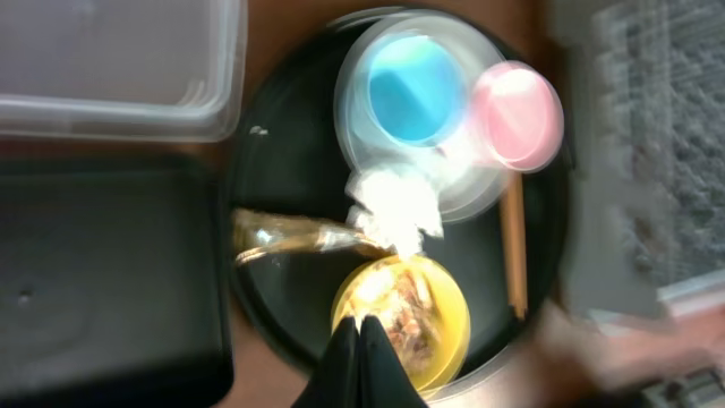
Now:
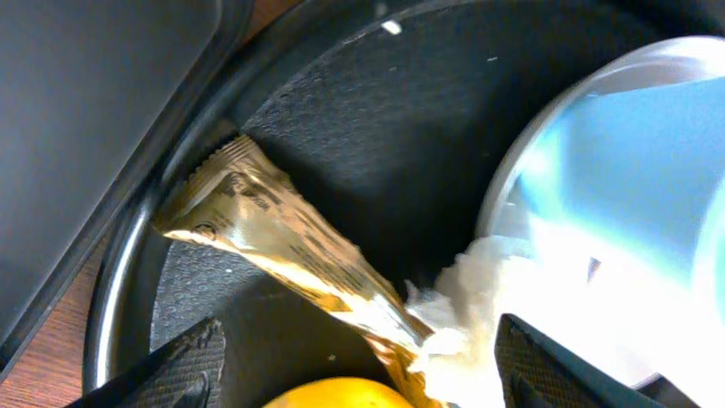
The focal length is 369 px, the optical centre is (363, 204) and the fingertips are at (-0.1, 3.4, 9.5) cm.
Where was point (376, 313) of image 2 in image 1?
[329, 231]
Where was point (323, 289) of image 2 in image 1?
[306, 241]
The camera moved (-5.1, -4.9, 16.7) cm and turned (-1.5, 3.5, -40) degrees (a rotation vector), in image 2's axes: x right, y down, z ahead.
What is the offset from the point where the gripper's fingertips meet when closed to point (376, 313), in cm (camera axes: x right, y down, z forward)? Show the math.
Match in image 1: (329, 231)
Lens distortion: small
With the camera's turn undone = (329, 231) rotated by (1.5, -3.5, 40) degrees = (302, 186)
Disparity in y = 186 − 313 = -127 px
Pixels from centre = 186 − 204 = -18 px
Depth = (focal length × move down − pixels from centre × move ahead) / disparity = (369 × (-4.9) − (-18) × 16.7) / (-127) = (-1808.1 − (-300.6)) / (-127) = -1507.5 / (-127) = 11.9 cm
Right of the camera = (x − centre x) × depth / focal length = (376 − 363) × 11.9 / 369 = 0.4 cm
Down from the camera = (y − centre y) × depth / focal length = (313 − 204) × 11.9 / 369 = 3.5 cm
From the fingertips = (right, down, depth) − fingertips = (0.4, 3.5, 11.9) − (-0.1, 3.4, 9.5) = (0.5, 0.1, 2.4) cm
Between the fingers? no
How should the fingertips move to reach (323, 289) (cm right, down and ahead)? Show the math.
Match in image 1: (306, 241)
Lens distortion: small
With the camera's turn undone = (306, 241) rotated by (1.5, -3.5, 40) degrees = (277, 179)
Disparity in y = 179 − 289 = -110 px
Pixels from centre = 179 − 204 = -25 px
Depth = (focal length × move down − pixels from centre × move ahead) / disparity = (369 × (-4.9) − (-25) × 16.7) / (-110) = (-1808.1 − (-417.5)) / (-110) = -1390.6 / (-110) = 12.6 cm
Right of the camera = (x − centre x) × depth / focal length = (323 − 363) × 12.6 / 369 = -1.4 cm
Down from the camera = (y − centre y) × depth / focal length = (289 − 204) × 12.6 / 369 = 2.9 cm
From the fingertips = (right, down, depth) − fingertips = (-1.4, 2.9, 12.6) − (-0.1, 3.4, 9.5) = (-1.3, -0.5, 3.1) cm
Between the fingers? no
